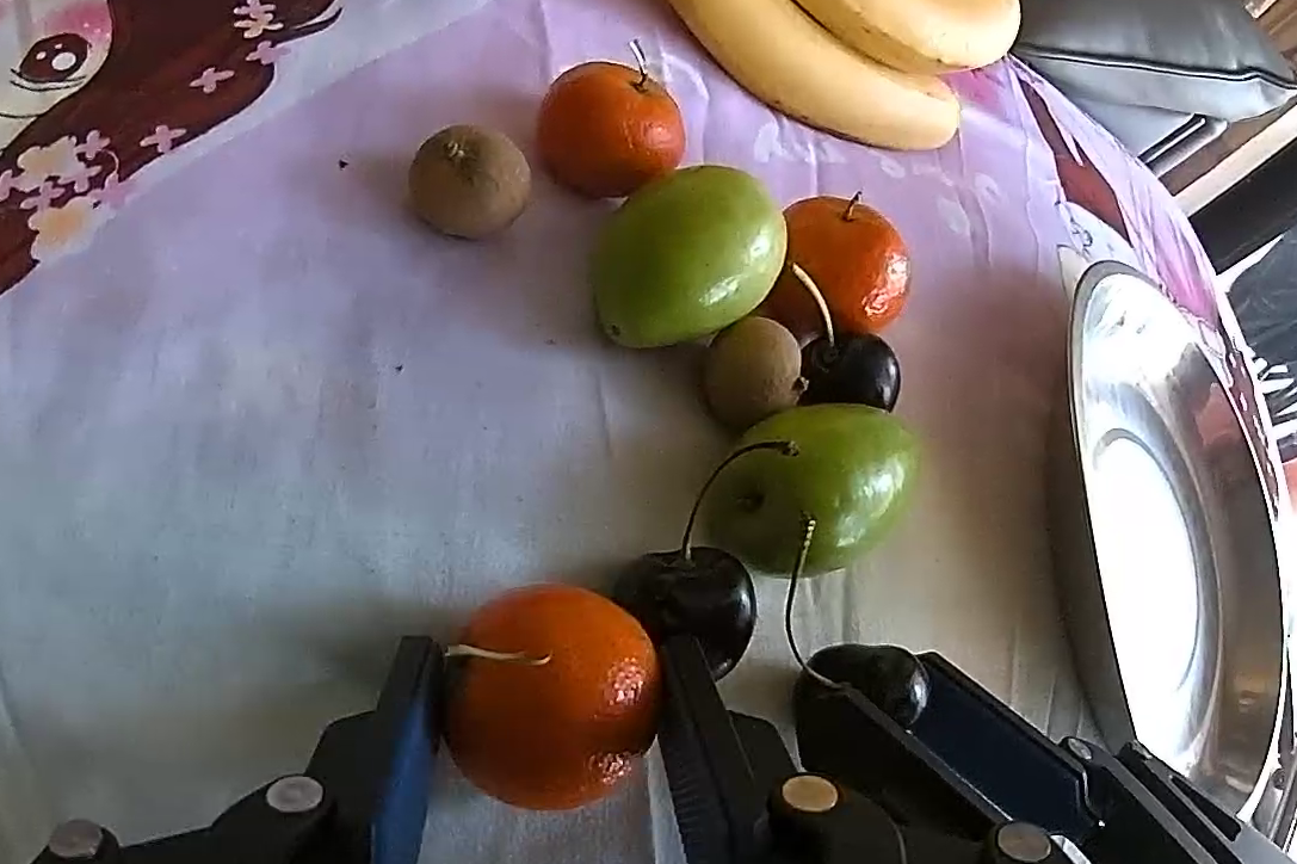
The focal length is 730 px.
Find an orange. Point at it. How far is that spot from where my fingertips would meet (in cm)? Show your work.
Where the fingertips would meet: at (540, 662), depth ≈ 13.1 cm
Orange: at (555, 724), depth ≈ 10.3 cm
Forward = object depth - fingertip depth = 10.3 - 13.1 = -2.8 cm
Right of the fingertips ≈ 0.2 cm
Down from the fingertips ≈ 0.3 cm
Total distance = √(forward² + right² + down²) = √((-2.8)² + 0.2² + 0.3²) = 2.8 cm
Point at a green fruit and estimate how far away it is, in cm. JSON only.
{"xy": [687, 255], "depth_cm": 14.7}
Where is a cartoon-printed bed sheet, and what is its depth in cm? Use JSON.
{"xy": [57, 41], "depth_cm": 14.3}
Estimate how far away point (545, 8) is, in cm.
19.8
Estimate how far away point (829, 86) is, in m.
0.215
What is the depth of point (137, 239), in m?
0.137
